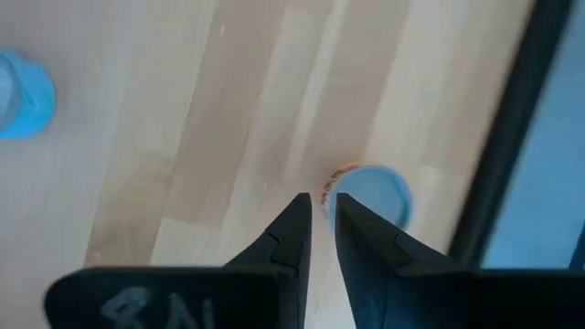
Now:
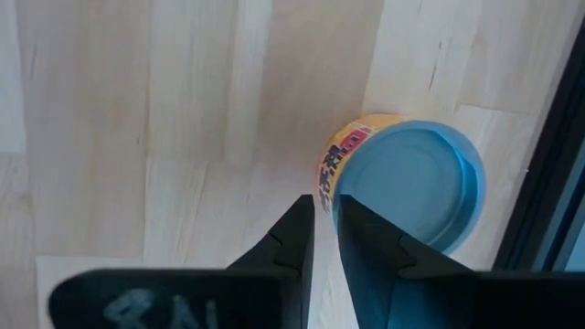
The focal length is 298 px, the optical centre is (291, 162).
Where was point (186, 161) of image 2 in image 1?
[258, 171]
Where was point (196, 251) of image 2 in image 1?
[252, 227]
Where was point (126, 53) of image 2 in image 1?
[241, 110]
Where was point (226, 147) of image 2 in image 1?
[282, 167]
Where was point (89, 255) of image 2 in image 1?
[190, 218]
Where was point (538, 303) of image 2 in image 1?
on the gripper
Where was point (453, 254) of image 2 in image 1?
hidden
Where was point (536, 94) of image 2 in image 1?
[461, 163]
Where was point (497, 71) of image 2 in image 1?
[439, 147]
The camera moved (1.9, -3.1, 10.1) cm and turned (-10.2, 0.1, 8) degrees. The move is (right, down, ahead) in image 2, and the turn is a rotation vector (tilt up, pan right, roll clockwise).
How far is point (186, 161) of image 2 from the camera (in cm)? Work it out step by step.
In image 1: (258, 171)
Lens distortion: small
Without the rotation = (258, 171) rotated by (10.2, -0.1, -8) degrees = (255, 122)
Parallax in x = 255 - 186 = 69 px
Pixels from centre = 255 - 291 = -36 px
Depth = (focal length * move right - pixels from centre * move ahead) / parallax = (298 * 1.9 - (-36) * 10.1) / 69 = (566.2 - (-363.6)) / 69 = 929.8 / 69 = 13.5 cm
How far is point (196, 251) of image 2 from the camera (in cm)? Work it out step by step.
In image 1: (252, 227)
Lens distortion: small
Without the rotation = (252, 227) rotated by (10.2, -0.1, -8) degrees = (258, 178)
Parallax in y = 178 - 251 = -73 px
Pixels from centre = 178 - 162 = 16 px
Depth = (focal length * move down - pixels from centre * move ahead) / parallax = (298 * (-3.1) - 16 * 10.1) / (-73) = (-923.8 - 161.6) / (-73) = -1085.4 / (-73) = 14.9 cm
